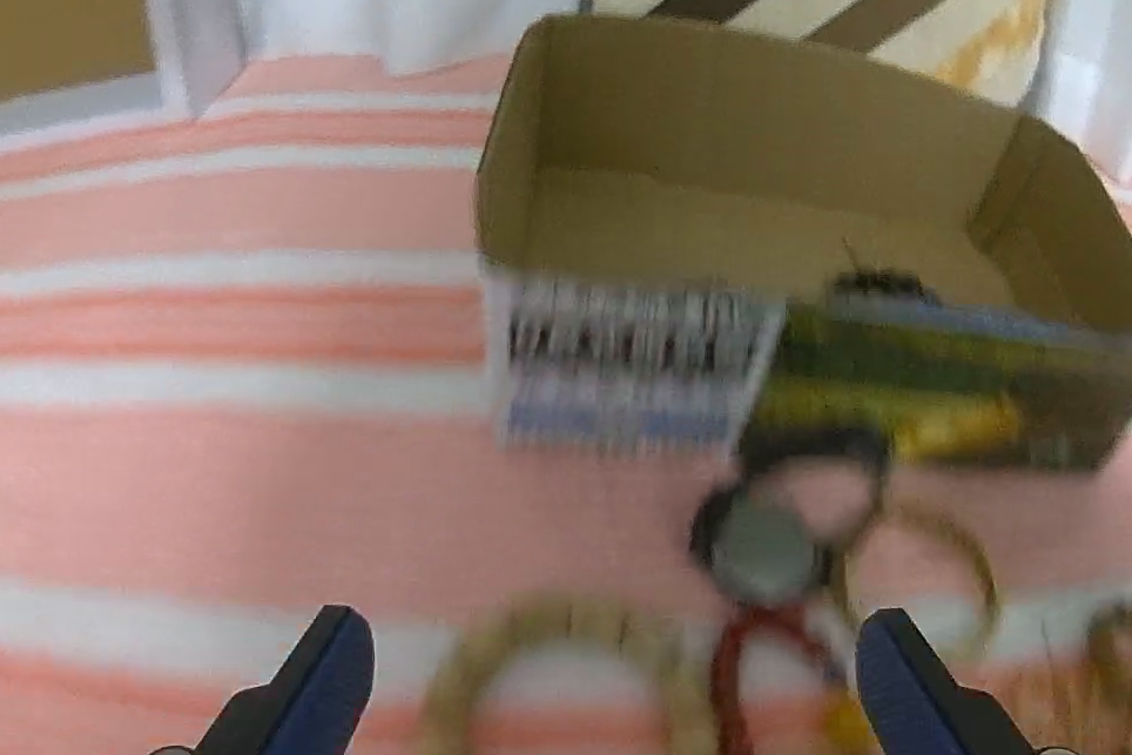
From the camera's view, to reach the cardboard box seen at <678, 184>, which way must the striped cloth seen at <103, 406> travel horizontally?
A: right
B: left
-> A
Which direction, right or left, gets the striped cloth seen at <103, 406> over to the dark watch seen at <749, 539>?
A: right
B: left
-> A
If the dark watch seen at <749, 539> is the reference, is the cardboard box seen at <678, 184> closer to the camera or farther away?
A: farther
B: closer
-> A
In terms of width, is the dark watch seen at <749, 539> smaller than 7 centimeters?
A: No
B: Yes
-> B
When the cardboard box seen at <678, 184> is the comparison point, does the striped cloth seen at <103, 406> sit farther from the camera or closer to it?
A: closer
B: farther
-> A
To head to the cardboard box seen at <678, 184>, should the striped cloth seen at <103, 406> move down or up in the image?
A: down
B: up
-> B
